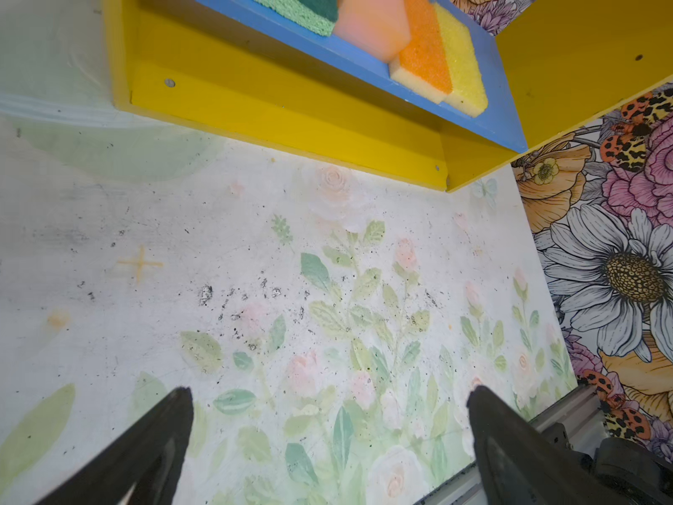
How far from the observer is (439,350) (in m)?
0.42

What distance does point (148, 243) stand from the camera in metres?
0.25

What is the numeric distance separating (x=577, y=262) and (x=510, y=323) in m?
0.31

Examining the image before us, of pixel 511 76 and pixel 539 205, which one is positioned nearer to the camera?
pixel 511 76

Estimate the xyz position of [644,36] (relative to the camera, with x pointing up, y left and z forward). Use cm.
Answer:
(22.8, -35.0, 32.0)

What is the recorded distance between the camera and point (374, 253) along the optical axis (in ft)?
1.30

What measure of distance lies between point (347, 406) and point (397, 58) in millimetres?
336

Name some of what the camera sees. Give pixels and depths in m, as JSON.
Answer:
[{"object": "bare table", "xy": [69, 219], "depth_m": 0.226}]

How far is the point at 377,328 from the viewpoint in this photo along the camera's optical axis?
36.9 centimetres

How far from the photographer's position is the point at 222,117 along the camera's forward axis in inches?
12.14

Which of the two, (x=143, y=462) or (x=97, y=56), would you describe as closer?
(x=143, y=462)

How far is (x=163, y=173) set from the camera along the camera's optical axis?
27.2 cm

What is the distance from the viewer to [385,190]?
441 millimetres

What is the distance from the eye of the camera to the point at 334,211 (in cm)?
37.6

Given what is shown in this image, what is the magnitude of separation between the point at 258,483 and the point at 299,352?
108mm

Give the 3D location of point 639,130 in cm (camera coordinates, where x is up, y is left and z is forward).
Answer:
(24.0, -63.8, 59.9)

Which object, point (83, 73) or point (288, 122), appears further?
point (288, 122)

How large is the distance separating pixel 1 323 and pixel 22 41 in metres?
0.22
